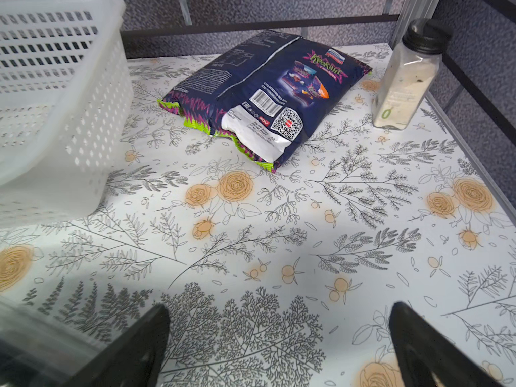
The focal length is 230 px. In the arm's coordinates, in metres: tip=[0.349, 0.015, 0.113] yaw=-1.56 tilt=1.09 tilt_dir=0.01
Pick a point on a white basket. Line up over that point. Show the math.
White basket: at (42, 89)
Spot straight below the gripper: (278, 337)
Offset right in the picture ≈ -0.339 m
Offset up in the picture ≈ 0.279 m
Picture right, in the arm's axes = (cos(yaw), sin(yaw)) = (cos(-1.56), sin(-1.56)) = (0.011, -1.000)
Picture up, in the arm's axes = (-sin(yaw), cos(yaw)) = (1.000, 0.011)
Move = offset right × picture right + offset up × picture up = -0.339 × (0.011, -1.000) + 0.279 × (1.000, 0.011) = (0.275, 0.342) m
Goal = tip + move = (0.349, 0.015) + (0.275, 0.342) = (0.624, 0.357) m
Length of the move = √(0.275² + 0.342²) = 0.439 m
Lined up to begin with (within 0.02 m)? 0.439 ≥ 0.02, so no
